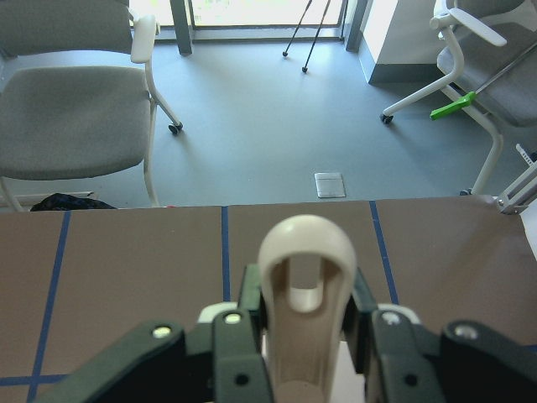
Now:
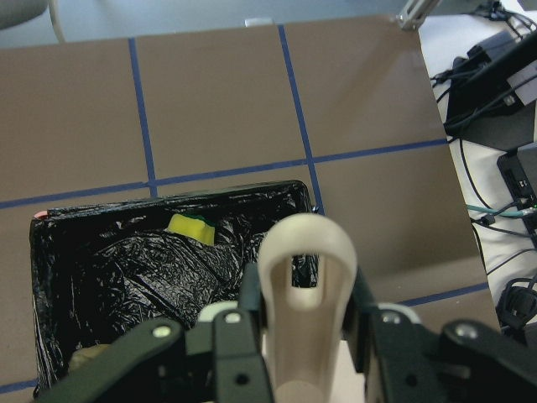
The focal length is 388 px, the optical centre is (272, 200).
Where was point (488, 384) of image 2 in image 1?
on the gripper
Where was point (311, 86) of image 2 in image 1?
[406, 267]
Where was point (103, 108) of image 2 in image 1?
[186, 274]
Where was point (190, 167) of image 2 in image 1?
hidden
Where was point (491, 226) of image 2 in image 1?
out of view
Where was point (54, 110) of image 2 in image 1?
[136, 272]
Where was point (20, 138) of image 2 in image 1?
[97, 299]
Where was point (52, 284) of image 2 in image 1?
out of view
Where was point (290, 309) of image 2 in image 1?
moved
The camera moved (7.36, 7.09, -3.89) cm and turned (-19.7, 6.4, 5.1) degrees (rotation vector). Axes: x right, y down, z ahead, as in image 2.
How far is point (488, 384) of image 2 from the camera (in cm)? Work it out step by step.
Match in image 1: it moves with the camera, so can't triangulate
Depth by eye: about 9.3 cm
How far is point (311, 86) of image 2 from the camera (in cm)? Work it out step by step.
Match in image 1: (406, 267)
Lens distortion: small
Corrected for the turn = (406, 267) rotated by (19.7, -6.4, -5.1) degrees = (359, 122)
Shift in x = 359 - 311 = 48 px
Pixels from centre = 359 - 272 = 87 px
Depth = (focal length * move right - pixels from centre * move ahead) / shift = (388 * 7.36 - 87 * (-3.89)) / 48 = (2855.68 - (-338.43)) / 48 = 3194.11 / 48 = 66.5 cm
